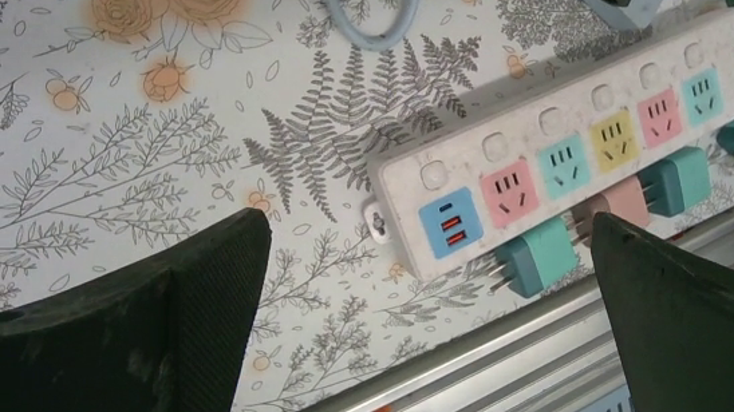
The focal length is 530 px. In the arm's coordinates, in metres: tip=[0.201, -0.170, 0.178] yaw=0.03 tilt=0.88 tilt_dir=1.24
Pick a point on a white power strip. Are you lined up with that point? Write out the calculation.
White power strip: at (577, 149)
Spot straight below the gripper: (319, 169)
Error right in the image ≈ 0.160 m
Error up in the image ≈ 0.009 m
Image right, in the arm's axes = (cos(yaw), sin(yaw)) = (cos(0.03), sin(0.03)) = (1.000, 0.030)
Image up, in the arm's axes = (-sin(yaw), cos(yaw)) = (-0.030, 1.000)
Move = error right * image right + error up * image up = 0.160 * (1.000, 0.030) + 0.009 * (-0.030, 1.000) = (0.160, 0.014) m
New position = tip + move = (0.201, -0.170) + (0.160, 0.014) = (0.361, -0.156) m
Length of the move = sqrt(0.160^2 + 0.014^2) = 0.161 m
Lined up (within 0.02 m)? 0.161 >= 0.02, so no
